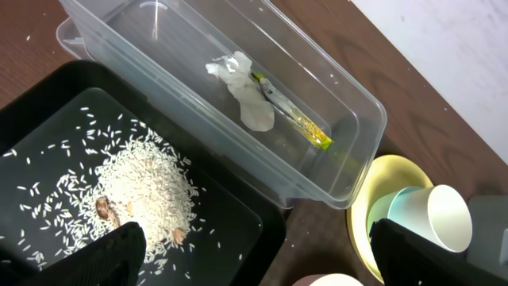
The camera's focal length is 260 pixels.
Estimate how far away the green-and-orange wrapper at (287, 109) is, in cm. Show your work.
Actual span ≈ 12.9 cm
Edges: (253, 77), (328, 147)
Span in the image = √((328 - 253)² + (147 - 77)²) = 103 px
Distance from the camera = focal length × actual span / span in the image = 260 × 12.9 / 103 = 32.6 cm
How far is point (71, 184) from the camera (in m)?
0.241
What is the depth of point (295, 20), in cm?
40.2
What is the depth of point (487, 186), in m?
0.500
